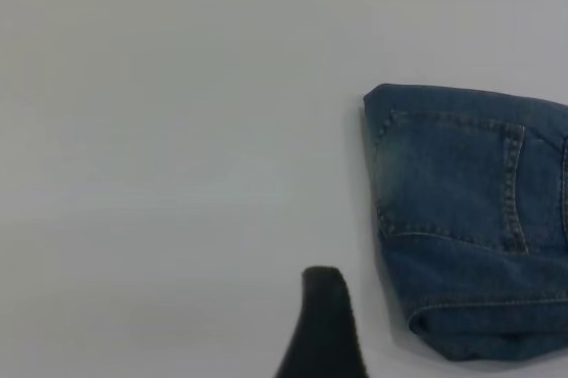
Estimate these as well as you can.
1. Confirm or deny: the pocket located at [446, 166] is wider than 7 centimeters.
yes
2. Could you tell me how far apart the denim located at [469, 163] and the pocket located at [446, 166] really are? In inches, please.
0.8 inches
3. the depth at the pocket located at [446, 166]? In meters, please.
0.516 meters
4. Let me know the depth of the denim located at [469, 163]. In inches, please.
20.4 inches
